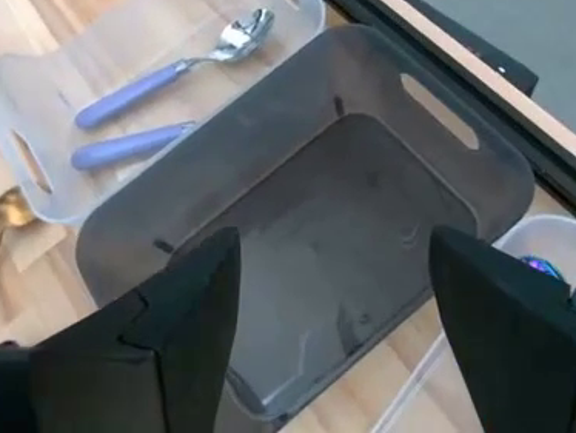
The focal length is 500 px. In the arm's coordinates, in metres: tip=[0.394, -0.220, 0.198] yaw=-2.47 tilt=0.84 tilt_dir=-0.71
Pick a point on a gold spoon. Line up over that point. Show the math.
Gold spoon: pixel (13, 216)
Spot straight below the gripper: (386, 344)
Gap right in the image ~ -0.254 m
Gap up in the image ~ 0.089 m
Image right, in the arm's axes = (cos(yaw), sin(yaw)) = (cos(-2.47), sin(-2.47)) = (-0.783, -0.622)
Image up, in the arm's axes = (-sin(yaw), cos(yaw)) = (0.622, -0.783)
Move = gap right * image right + gap up * image up = -0.254 * (-0.783, -0.622) + 0.089 * (0.622, -0.783) = (0.254, 0.088) m
Goal = tip + move = (0.394, -0.220) + (0.254, 0.088) = (0.648, -0.132) m
Length of the move = sqrt(0.254**2 + 0.088**2) = 0.269 m
Already lined up (within 0.02 m)? 0.269 >= 0.02, so no
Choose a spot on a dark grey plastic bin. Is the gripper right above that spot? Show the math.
Dark grey plastic bin: pixel (327, 165)
Spot straight below the gripper: (386, 344)
Gap right in the image ~ -0.029 m
Gap up in the image ~ 0.110 m
Image right, in the arm's axes = (cos(yaw), sin(yaw)) = (cos(-2.47), sin(-2.47)) = (-0.783, -0.622)
Image up, in the arm's axes = (-sin(yaw), cos(yaw)) = (0.622, -0.783)
Move = gap right * image right + gap up * image up = -0.029 * (-0.783, -0.622) + 0.110 * (0.622, -0.783) = (0.091, -0.068) m
Goal = tip + move = (0.394, -0.220) + (0.091, -0.068) = (0.485, -0.288) m
Length of the move = sqrt(0.091**2 + (-0.068)**2) = 0.114 m
Lined up (within 0.02 m)? 0.114 >= 0.02, so no
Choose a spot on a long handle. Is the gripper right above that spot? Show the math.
Long handle: pixel (99, 154)
Spot straight below the gripper: (386, 344)
Gap right in the image ~ -0.188 m
Gap up in the image ~ 0.128 m
Image right, in the arm's axes = (cos(yaw), sin(yaw)) = (cos(-2.47), sin(-2.47)) = (-0.783, -0.622)
Image up, in the arm's axes = (-sin(yaw), cos(yaw)) = (0.622, -0.783)
Move = gap right * image right + gap up * image up = -0.188 * (-0.783, -0.622) + 0.128 * (0.622, -0.783) = (0.227, 0.017) m
Goal = tip + move = (0.394, -0.220) + (0.227, 0.017) = (0.621, -0.203) m
Length of the move = sqrt(0.227**2 + 0.017**2) = 0.228 m
Lined up (within 0.02 m)? 0.228 >= 0.02, so no
